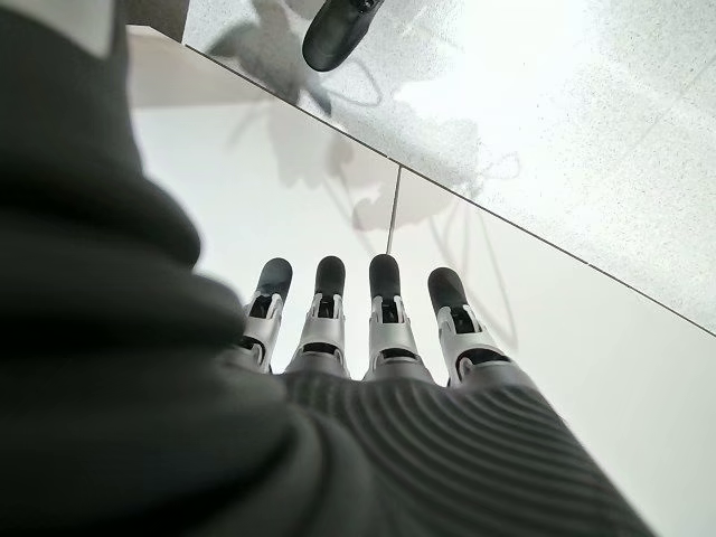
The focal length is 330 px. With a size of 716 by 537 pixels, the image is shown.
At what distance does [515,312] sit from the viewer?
12.08 inches

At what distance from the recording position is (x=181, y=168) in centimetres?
25.7

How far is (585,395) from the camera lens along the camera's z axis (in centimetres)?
25.8

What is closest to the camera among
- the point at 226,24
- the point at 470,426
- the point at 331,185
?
the point at 470,426

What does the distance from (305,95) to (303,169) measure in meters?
0.24

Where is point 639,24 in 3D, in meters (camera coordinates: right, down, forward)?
(0.388, -0.309, 0.404)

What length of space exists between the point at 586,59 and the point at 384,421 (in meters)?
0.58

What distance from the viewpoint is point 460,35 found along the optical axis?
450mm

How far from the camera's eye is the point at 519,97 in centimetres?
47.1

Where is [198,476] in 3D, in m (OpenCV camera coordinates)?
(-0.017, 0.027, 0.045)

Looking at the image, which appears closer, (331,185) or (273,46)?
(331,185)

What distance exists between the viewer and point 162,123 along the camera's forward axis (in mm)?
291

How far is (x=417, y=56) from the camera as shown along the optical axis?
1.544 ft

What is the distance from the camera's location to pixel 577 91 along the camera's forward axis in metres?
0.45

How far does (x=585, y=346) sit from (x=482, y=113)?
346 millimetres

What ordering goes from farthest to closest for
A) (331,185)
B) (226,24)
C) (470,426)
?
(226,24), (331,185), (470,426)

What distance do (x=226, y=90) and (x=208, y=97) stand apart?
0.157ft

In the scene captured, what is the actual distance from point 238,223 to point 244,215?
0.49 inches

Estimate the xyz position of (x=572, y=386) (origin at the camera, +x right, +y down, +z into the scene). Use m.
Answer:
(0.189, 0.090, 0.260)

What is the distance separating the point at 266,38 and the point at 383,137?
0.734ft

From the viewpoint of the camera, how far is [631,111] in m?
0.45

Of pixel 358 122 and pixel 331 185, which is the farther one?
pixel 358 122
